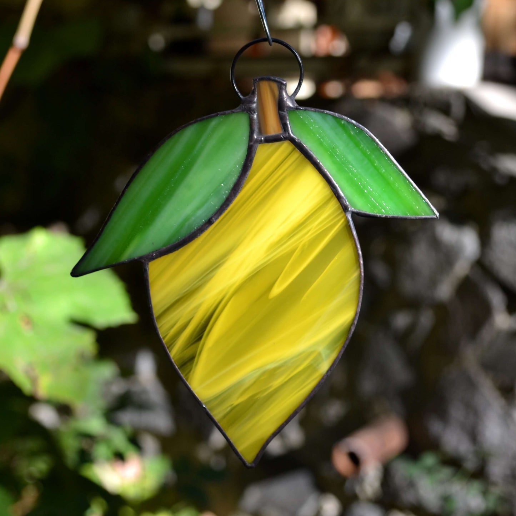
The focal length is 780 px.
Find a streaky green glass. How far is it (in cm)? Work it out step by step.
Location: (174, 191)
Edges: (73, 275), (248, 119)
Size in pixels = sqrt((248 - 73)^2 + (275 - 119)^2) = 234 px
Physical size ≈ 7.3 cm
Distance from the camera = focal length * physical size / size in pixels = 780 * 7.3 / 234 = 24.3 cm
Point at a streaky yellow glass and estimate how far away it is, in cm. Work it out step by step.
Location: (260, 296)
Edges: (226, 433), (299, 152)
Size in pixels = sqrt((299 - 226)^2 + (433 - 152)^2) = 290 px
Physical size ≈ 9.5 cm
Distance from the camera = focal length * physical size / size in pixels = 780 * 9.5 / 290 = 25.6 cm
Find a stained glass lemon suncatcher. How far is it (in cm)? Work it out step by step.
Location: (254, 250)
Edges: (223, 433), (282, 43)
Size in pixels = sqrt((282 - 223)^2 + (433 - 43)^2) = 394 px
Physical size ≈ 12.7 cm
Distance from the camera = focal length * physical size / size in pixels = 780 * 12.7 / 394 = 25.1 cm
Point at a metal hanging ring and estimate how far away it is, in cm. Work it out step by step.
Location: (262, 41)
Edges: (231, 63), (302, 62)
Size in pixels = sqrt((302 - 231)^2 + (63 - 62)^2) = 71 px
Physical size ≈ 2.3 cm
Distance from the camera = focal length * physical size / size in pixels = 780 * 2.3 / 71 = 25.3 cm
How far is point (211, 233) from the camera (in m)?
0.248
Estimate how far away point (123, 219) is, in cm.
24.7
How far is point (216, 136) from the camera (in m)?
0.242
